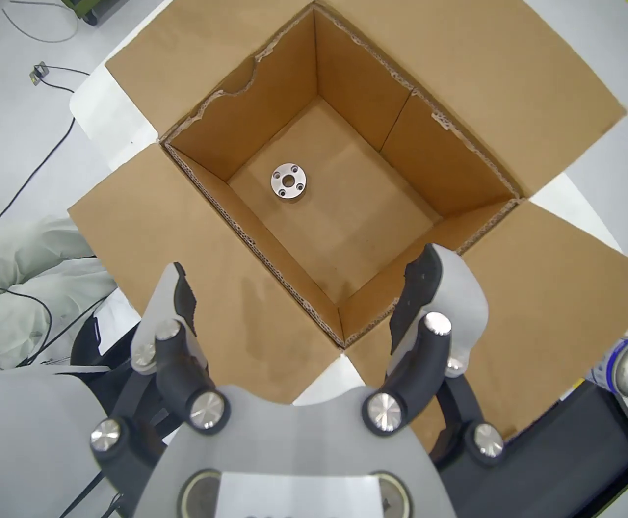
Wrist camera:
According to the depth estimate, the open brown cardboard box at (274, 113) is 13.6 inches from the camera.
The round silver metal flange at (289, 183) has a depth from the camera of 15.0 inches.
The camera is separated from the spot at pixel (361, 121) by 13.6 inches.
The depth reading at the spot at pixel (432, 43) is 8.2 inches.
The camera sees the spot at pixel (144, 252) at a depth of 9.0 inches.
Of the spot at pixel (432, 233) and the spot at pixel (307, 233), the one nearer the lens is the spot at pixel (432, 233).
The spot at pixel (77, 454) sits 10.1 inches from the camera.
